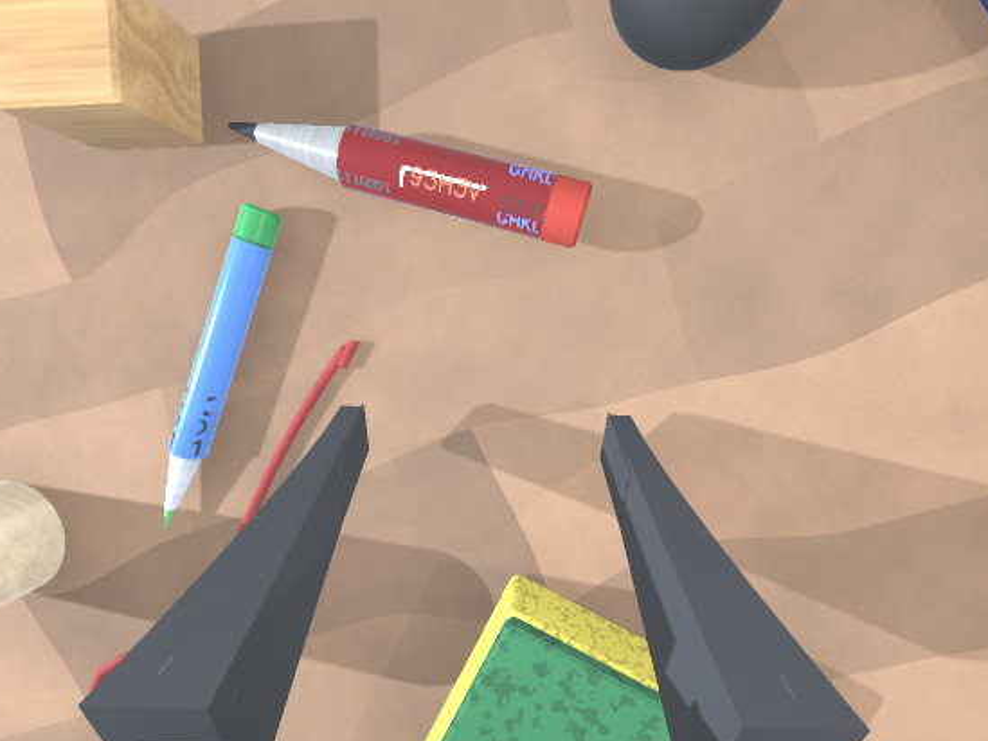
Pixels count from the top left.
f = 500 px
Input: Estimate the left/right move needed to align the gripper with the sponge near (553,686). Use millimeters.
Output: To line the gripper up with the sponge near (553,686), it needs to move 19mm right.
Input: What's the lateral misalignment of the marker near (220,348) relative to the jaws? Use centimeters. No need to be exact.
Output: The left-right offset of the marker near (220,348) with respect to the end effector is 8cm left.
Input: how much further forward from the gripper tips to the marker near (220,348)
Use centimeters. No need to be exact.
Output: To be level with the marker near (220,348), the gripper must still advance 2cm.
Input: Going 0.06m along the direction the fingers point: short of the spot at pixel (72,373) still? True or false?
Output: False.
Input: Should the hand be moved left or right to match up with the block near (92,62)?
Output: With the gripper as reference, the block near (92,62) sits to the left.
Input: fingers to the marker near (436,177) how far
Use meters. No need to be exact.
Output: The distance from the fingertips to the marker near (436,177) is 0.07m.
